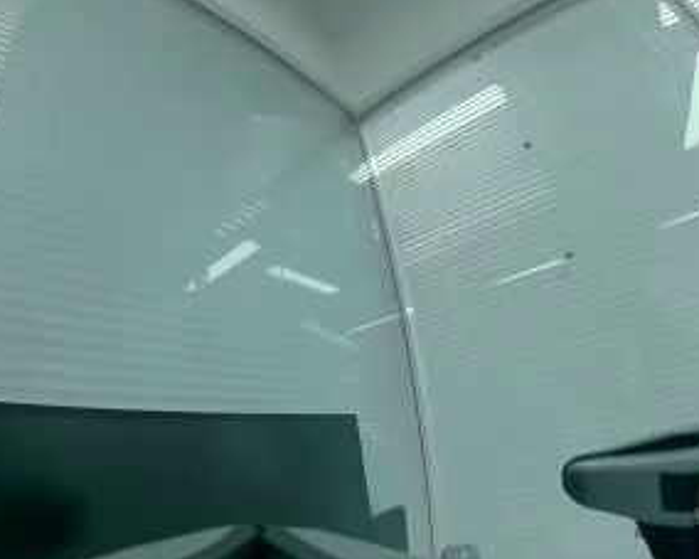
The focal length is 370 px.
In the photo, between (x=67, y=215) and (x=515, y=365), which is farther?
(x=515, y=365)

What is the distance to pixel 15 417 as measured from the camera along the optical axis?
0.166m

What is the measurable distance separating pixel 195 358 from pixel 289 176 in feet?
1.970

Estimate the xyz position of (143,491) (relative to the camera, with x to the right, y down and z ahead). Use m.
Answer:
(-0.158, 0.166, 0.231)

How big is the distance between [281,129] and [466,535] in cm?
126.9

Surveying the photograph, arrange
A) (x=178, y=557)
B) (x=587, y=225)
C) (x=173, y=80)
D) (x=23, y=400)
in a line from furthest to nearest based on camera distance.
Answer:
(x=587, y=225), (x=173, y=80), (x=23, y=400), (x=178, y=557)

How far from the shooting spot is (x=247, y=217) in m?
0.784

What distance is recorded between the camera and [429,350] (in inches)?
45.29

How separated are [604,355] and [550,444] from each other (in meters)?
0.259

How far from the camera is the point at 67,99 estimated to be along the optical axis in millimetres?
522

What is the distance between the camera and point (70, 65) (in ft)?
1.805

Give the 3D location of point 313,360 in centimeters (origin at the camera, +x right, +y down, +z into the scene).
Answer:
(-7.4, 17.4, 78.6)

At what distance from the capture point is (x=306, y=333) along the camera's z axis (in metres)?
0.798

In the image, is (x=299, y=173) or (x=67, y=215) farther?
(x=299, y=173)

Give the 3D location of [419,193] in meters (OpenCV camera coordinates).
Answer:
(0.243, -0.296, 1.314)

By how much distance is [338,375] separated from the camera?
0.837 metres

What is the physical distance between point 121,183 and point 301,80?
3.191 feet

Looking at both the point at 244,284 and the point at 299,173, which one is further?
the point at 299,173

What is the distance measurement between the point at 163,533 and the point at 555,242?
1.111 m

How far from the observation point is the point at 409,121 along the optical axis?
1.414 m

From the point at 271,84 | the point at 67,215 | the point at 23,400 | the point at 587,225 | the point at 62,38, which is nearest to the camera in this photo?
the point at 23,400

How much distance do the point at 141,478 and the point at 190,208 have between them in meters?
0.539

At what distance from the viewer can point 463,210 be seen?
120.5 cm
